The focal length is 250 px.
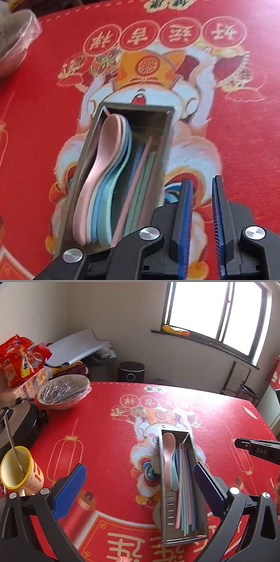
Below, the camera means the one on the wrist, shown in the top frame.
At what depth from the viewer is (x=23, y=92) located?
42.5cm

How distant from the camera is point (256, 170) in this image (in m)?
0.24

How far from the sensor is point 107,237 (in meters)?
0.24

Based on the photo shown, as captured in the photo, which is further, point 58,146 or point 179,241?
point 58,146

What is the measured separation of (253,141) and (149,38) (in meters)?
0.24

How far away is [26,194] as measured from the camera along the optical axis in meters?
0.32

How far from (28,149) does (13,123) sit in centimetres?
7.6

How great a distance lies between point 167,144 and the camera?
246 millimetres

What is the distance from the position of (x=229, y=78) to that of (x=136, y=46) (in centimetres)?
16.8

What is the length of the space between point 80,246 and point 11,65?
36.9 centimetres

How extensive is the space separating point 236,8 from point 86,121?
320 mm

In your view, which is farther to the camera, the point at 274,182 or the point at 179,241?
the point at 274,182

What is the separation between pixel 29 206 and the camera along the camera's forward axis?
0.31 metres

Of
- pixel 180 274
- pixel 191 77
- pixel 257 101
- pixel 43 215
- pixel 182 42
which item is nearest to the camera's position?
pixel 180 274

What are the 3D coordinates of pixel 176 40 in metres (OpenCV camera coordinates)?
(0.053, -0.159, 0.368)

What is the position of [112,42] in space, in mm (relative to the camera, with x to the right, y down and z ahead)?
(-54, -169, 409)

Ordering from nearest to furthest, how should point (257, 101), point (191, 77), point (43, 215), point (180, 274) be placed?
1. point (180, 274)
2. point (257, 101)
3. point (43, 215)
4. point (191, 77)

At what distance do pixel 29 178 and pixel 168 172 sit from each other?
0.669 feet

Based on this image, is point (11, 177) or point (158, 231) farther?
point (11, 177)

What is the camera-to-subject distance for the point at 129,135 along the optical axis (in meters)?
0.28

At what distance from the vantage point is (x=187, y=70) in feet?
1.09

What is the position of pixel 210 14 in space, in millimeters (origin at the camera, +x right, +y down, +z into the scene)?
(113, -219, 377)

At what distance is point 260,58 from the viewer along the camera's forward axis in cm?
30.6
